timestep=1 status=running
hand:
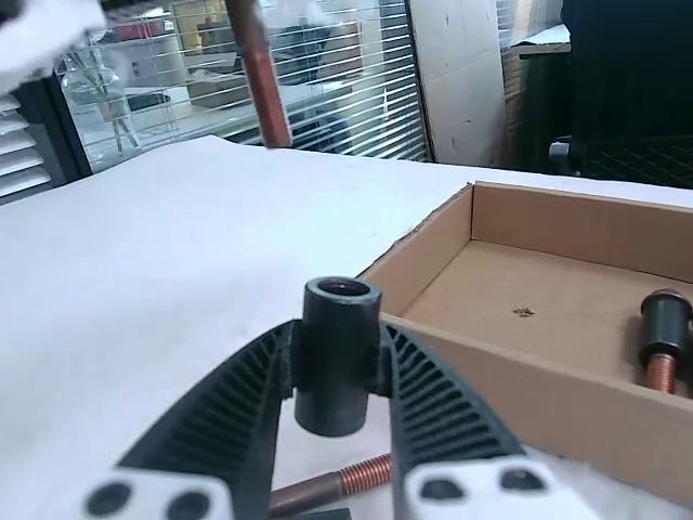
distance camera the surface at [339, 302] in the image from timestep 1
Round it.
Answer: The camera sees the surface at [339, 302] in the image from timestep 1 at a depth of 11 cm.
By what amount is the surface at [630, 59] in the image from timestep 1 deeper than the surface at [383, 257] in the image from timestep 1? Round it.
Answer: Along the optical axis, the surface at [630, 59] in the image from timestep 1 is offset behind the surface at [383, 257] in the image from timestep 1 by 37 cm.
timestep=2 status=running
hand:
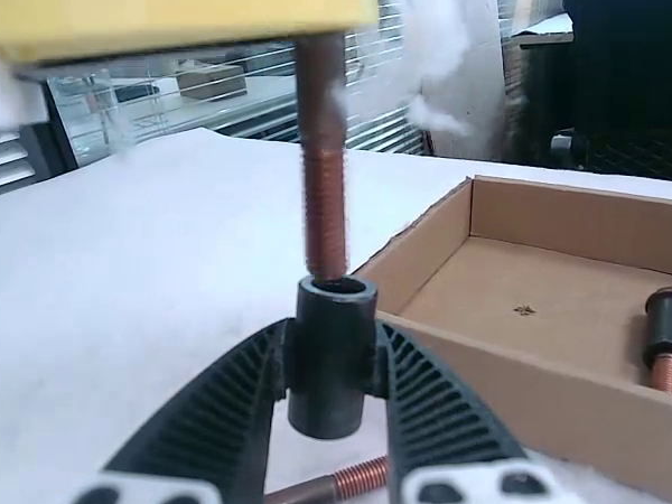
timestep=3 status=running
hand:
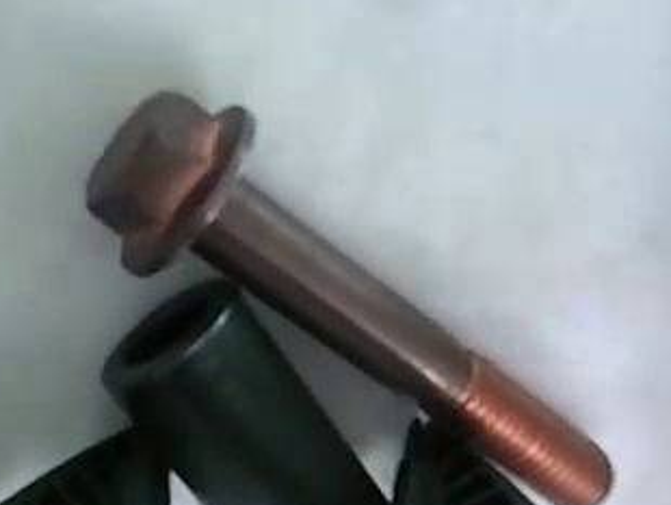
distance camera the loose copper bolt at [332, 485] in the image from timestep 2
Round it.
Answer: Relative to the camera, the loose copper bolt at [332, 485] in the image from timestep 2 sits at a depth of 18 cm.
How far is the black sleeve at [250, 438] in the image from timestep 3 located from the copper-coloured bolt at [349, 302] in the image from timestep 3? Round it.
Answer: As the crow flies, the black sleeve at [250, 438] in the image from timestep 3 to the copper-coloured bolt at [349, 302] in the image from timestep 3 is 2 cm.
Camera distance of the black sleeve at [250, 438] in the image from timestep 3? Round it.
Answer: The distance from the camera to the black sleeve at [250, 438] in the image from timestep 3 is 11 cm.
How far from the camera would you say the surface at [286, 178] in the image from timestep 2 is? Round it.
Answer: The depth at the surface at [286, 178] in the image from timestep 2 is 51 cm.
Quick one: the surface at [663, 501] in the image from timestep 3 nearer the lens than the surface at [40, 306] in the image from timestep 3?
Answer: no
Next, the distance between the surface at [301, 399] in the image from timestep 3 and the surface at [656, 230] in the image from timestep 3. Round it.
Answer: Measured point to point, the surface at [301, 399] in the image from timestep 3 and the surface at [656, 230] in the image from timestep 3 are 5 cm apart.
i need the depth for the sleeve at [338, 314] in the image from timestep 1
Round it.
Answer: The photo places the sleeve at [338, 314] in the image from timestep 1 at a depth of 11 cm.
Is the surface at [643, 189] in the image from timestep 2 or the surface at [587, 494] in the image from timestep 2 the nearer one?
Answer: Of the surface at [643, 189] in the image from timestep 2 and the surface at [587, 494] in the image from timestep 2, the one in front from the camera's view is the surface at [587, 494] in the image from timestep 2.
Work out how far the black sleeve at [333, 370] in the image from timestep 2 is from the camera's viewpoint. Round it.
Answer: The black sleeve at [333, 370] in the image from timestep 2 has a depth from the camera of 11 cm.
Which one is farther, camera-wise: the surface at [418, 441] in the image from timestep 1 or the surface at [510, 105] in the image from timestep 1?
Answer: Looking at the surface at [418, 441] in the image from timestep 1 and the surface at [510, 105] in the image from timestep 1, the one further back is the surface at [510, 105] in the image from timestep 1.
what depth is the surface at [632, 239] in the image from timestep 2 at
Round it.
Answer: The surface at [632, 239] in the image from timestep 2 is at a depth of 27 cm.
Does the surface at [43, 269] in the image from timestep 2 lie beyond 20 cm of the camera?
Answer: yes
